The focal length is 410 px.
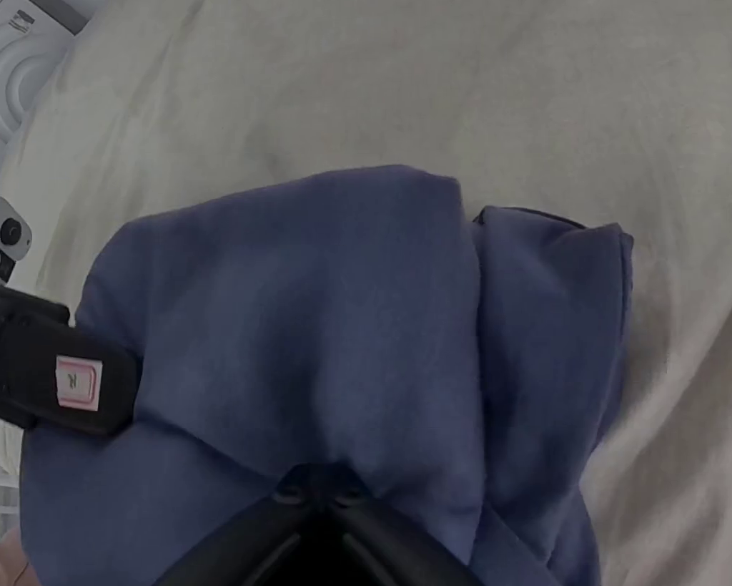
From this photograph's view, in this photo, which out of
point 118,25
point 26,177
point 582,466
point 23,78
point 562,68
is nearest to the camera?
point 582,466

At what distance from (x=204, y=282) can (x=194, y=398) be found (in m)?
0.035

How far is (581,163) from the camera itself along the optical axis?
0.120 m

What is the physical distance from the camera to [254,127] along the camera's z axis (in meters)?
0.198

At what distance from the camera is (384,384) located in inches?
3.64

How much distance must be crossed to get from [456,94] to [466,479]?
0.454 feet

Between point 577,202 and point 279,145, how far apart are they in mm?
134

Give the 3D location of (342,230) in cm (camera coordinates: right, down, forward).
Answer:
(-0.6, -1.6, 10.2)

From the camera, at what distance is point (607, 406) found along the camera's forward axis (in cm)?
9.1

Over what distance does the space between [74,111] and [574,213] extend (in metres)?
0.588

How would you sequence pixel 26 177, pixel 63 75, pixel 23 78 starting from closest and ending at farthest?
pixel 26 177 → pixel 63 75 → pixel 23 78

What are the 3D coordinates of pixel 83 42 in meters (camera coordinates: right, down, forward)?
(-0.653, -0.601, 0.680)

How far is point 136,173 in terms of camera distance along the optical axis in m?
0.245

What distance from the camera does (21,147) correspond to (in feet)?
1.899

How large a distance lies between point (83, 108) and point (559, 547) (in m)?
0.599

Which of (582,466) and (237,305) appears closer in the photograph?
(582,466)

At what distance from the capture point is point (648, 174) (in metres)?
0.109

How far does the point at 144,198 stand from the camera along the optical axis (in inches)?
8.97

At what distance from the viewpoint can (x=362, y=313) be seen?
3.83 inches

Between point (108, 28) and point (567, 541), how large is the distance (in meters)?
0.935

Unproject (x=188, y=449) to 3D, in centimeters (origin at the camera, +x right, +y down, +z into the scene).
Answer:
(-5.2, 4.7, 10.8)

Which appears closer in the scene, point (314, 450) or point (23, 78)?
point (314, 450)

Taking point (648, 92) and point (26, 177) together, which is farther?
point (26, 177)
